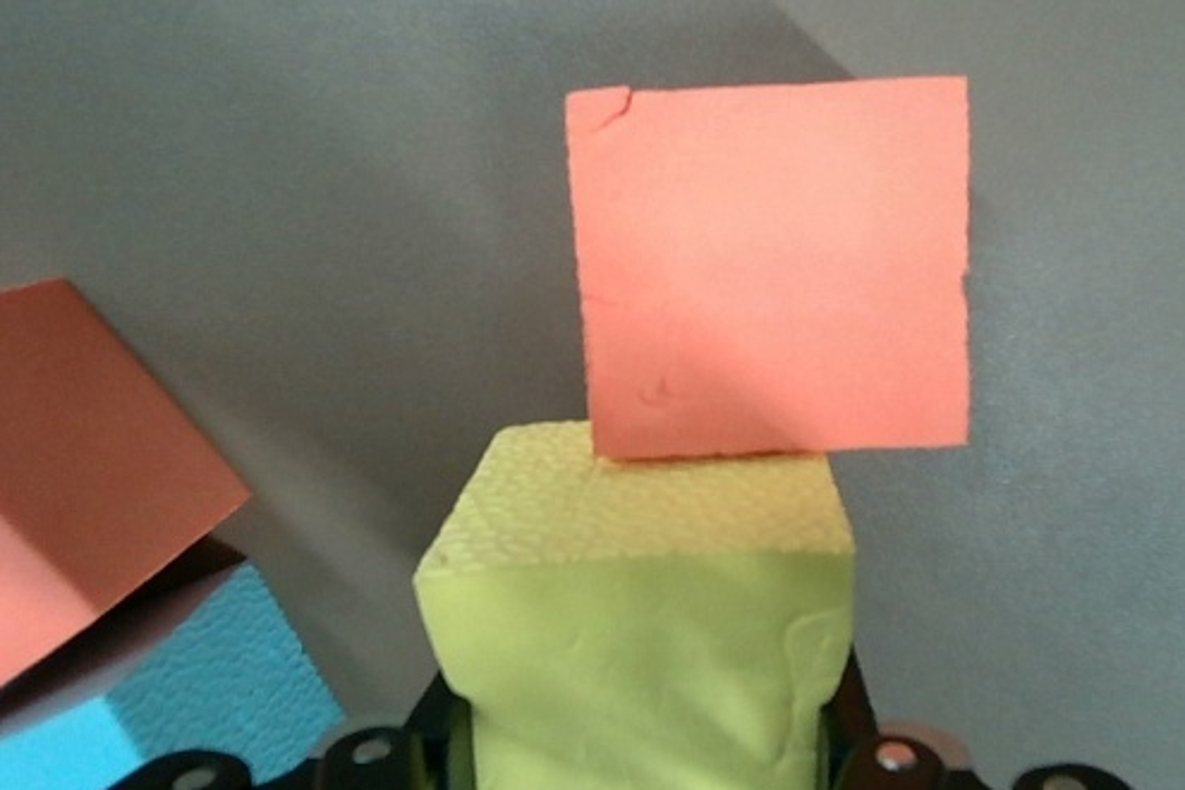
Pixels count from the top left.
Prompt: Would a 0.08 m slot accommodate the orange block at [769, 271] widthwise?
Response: yes

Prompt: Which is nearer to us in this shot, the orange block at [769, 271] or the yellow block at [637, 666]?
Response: the yellow block

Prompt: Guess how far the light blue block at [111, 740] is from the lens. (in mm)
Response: 161 mm

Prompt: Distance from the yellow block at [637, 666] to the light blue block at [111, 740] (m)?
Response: 0.104 m

